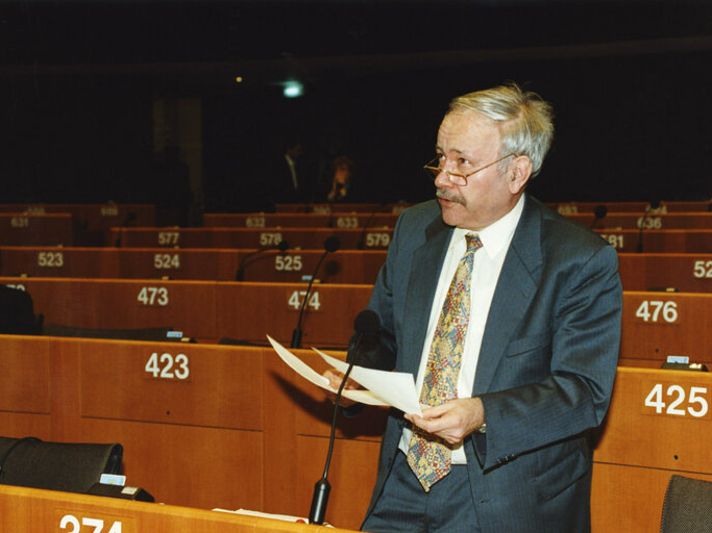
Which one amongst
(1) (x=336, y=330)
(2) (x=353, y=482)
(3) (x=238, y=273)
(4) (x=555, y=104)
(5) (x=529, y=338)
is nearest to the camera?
(5) (x=529, y=338)

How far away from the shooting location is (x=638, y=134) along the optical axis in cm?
1404

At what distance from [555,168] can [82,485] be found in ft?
43.9

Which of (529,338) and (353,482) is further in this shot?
(353,482)

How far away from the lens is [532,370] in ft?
5.33

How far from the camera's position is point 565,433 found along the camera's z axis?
1.56 meters

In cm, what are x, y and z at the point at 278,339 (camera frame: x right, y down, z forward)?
(-46, 44, 492)

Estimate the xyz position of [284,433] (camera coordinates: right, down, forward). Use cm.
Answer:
(-26, 60, 298)

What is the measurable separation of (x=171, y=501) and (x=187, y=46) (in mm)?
8727

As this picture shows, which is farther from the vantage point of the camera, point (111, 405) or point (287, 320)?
point (287, 320)

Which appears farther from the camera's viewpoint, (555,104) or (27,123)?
(555,104)

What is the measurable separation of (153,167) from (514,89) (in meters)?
12.2

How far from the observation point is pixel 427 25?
469 inches

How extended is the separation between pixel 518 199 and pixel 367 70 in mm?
12539

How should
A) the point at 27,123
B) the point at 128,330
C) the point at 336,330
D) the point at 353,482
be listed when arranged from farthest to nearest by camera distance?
1. the point at 27,123
2. the point at 336,330
3. the point at 128,330
4. the point at 353,482

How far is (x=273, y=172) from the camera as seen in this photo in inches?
598

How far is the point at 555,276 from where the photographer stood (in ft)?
5.35

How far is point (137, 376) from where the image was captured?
10.3ft

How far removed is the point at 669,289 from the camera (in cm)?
452

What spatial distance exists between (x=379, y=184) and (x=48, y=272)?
958 centimetres

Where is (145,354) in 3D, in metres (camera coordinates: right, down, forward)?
(-0.79, 0.33, 3.12)

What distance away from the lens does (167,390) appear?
3100 millimetres

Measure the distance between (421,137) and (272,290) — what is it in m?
10.7
